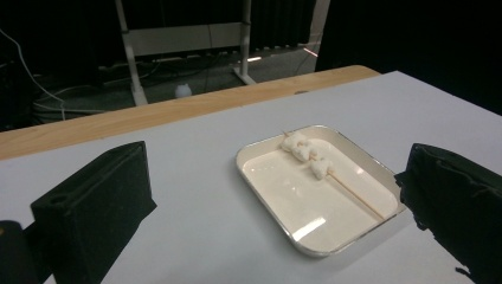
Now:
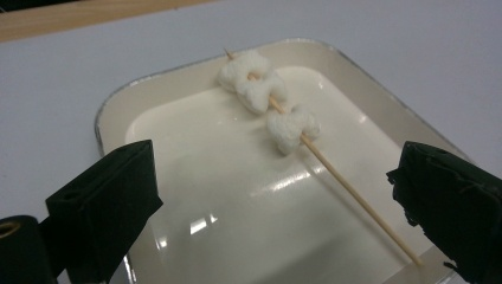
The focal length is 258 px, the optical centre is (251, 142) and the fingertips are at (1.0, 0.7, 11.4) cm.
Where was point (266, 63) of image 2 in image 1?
[305, 137]
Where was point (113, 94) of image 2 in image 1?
[238, 151]
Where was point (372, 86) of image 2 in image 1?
[355, 148]
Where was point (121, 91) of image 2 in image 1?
[242, 150]
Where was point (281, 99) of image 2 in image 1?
[315, 154]
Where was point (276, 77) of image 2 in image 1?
[311, 144]
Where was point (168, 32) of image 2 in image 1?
[242, 120]
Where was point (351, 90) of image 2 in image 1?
[345, 150]
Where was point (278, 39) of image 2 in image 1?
[307, 125]
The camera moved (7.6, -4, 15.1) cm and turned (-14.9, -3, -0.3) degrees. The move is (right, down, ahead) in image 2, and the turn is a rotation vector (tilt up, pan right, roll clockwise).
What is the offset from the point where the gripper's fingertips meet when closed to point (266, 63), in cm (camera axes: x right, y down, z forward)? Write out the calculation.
Same point in image 1: (305, 137)
Lens distortion: small
Without the rotation = (305, 137) rotated by (14.9, 3, 0.3) degrees = (322, 68)
Disparity in x = 322 - 266 = 56 px
Pixels from centre = 322 - 251 = 71 px
Depth = (focal length × move right - pixels from centre × move ahead) / disparity = (258 × 7.6 - 71 × 15.1) / 56 = (1960.8 - 1072.1) / 56 = 888.7 / 56 = 15.9 cm
Right of the camera = (x - centre x) × depth / focal length = (266 - 251) × 15.9 / 258 = 0.9 cm
Down from the camera = (y - centre y) × depth / focal length = (63 - 142) × 15.9 / 258 = -4.9 cm
Offset = (right, down, depth) - fingertips = (0.9, -4.9, 15.9) - (1.0, 0.7, 11.4) = (-0.1, -5.6, 4.5) cm
Between the fingers? no
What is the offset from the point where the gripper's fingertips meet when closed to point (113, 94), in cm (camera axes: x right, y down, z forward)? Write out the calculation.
Same point in image 1: (238, 151)
Lens distortion: small
Without the rotation = (238, 151) rotated by (14.9, 3, 0.3) degrees = (252, 83)
Disparity in x = 252 - 113 = 139 px
Pixels from centre = 252 - 251 = 1 px
Depth = (focal length × move right - pixels from centre × move ahead) / disparity = (258 × 7.6 - 1 × 15.1) / 139 = (1960.8 - 15.1) / 139 = 1945.7 / 139 = 14.0 cm
Right of the camera = (x - centre x) × depth / focal length = (113 - 251) × 14.0 / 258 = -7.5 cm
Down from the camera = (y - centre y) × depth / focal length = (94 - 142) × 14.0 / 258 = -2.6 cm
Offset = (right, down, depth) - fingertips = (-7.5, -2.6, 14.0) - (1.0, 0.7, 11.4) = (-8.5, -3.3, 2.6) cm
Between the fingers? no
